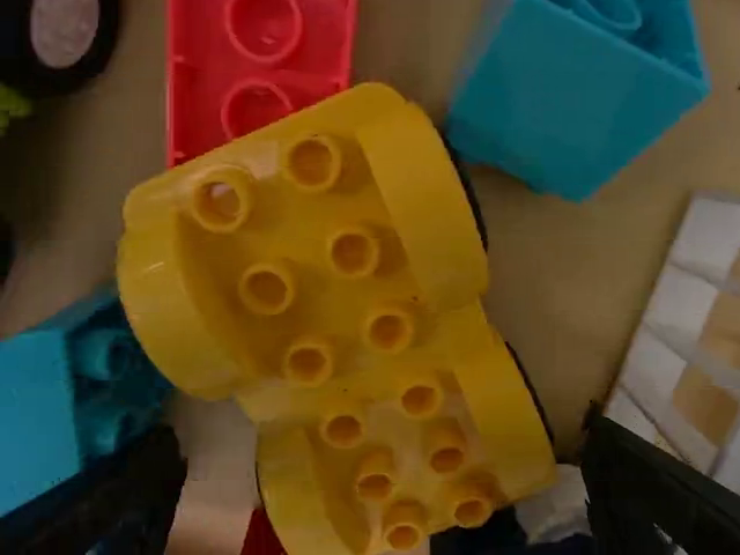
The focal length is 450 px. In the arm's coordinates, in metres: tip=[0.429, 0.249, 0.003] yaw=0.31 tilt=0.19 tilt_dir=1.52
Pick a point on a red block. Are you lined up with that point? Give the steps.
Red block: at (260, 59)
Going straight down, the gripper lands at: (382, 445)
Offset right in the image ~ -0.021 m
Offset up in the image ~ 0.075 m
Image right, in the arm's axes = (cos(yaw), sin(yaw)) = (cos(0.31), sin(0.31)) = (0.952, 0.305)
Image up, in the arm's axes = (-sin(yaw), cos(yaw)) = (-0.305, 0.952)
Move = offset right * image right + offset up * image up = -0.021 * (0.952, 0.305) + 0.075 * (-0.305, 0.952) = (-0.043, 0.065) m
Target = tip + move = (0.429, 0.249) + (-0.043, 0.065) = (0.386, 0.314) m
Length of the move = sqrt((-0.043)**2 + 0.065**2) = 0.078 m
Lined up (within 0.02 m)? 0.078 >= 0.02, so no
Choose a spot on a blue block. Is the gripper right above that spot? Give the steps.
Blue block: at (572, 97)
Going straight down, the gripper lands at: (382, 445)
Offset right in the image ~ 0.033 m
Offset up in the image ~ 0.068 m
Image right, in the arm's axes = (cos(yaw), sin(yaw)) = (cos(0.31), sin(0.31)) = (0.952, 0.305)
Image up, in the arm's axes = (-sin(yaw), cos(yaw)) = (-0.305, 0.952)
Move = offset right * image right + offset up * image up = 0.033 * (0.952, 0.305) + 0.068 * (-0.305, 0.952) = (0.011, 0.075) m
Target = tip + move = (0.429, 0.249) + (0.011, 0.075) = (0.440, 0.324) m
Length of the move = sqrt(0.011**2 + 0.075**2) = 0.076 m
Lined up (within 0.02 m)? 0.076 >= 0.02, so no
